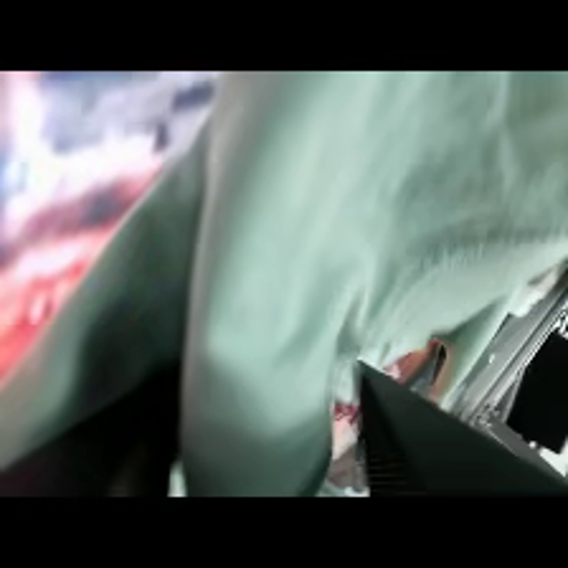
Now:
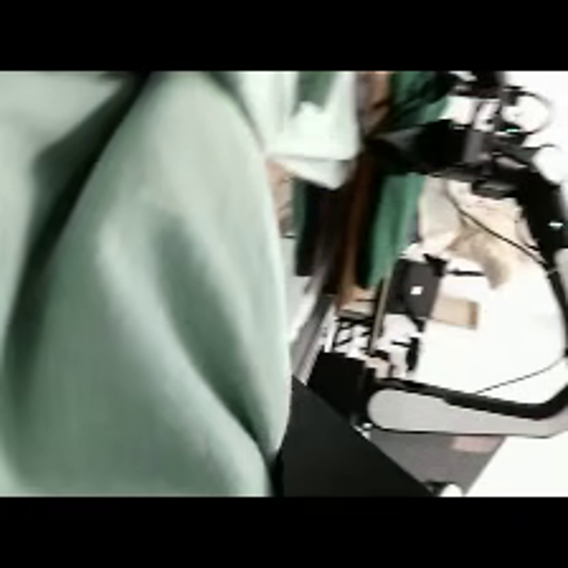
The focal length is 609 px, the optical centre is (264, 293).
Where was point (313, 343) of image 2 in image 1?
[544, 323]
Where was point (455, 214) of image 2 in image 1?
out of view
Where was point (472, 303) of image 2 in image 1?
out of view
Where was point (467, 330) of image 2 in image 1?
out of view
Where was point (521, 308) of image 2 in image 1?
out of view
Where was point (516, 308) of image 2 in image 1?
out of view
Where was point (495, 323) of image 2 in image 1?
out of view
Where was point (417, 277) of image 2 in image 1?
out of view
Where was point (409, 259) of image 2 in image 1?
out of view
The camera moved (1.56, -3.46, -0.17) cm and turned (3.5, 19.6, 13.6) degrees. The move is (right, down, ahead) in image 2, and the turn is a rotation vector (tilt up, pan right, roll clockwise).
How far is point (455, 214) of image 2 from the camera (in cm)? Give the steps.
In image 1: out of view, so can't triangulate
Depth ≈ 206.0 cm
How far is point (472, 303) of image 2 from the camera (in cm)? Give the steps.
In image 1: out of view, so can't triangulate
Depth ≈ 472.3 cm
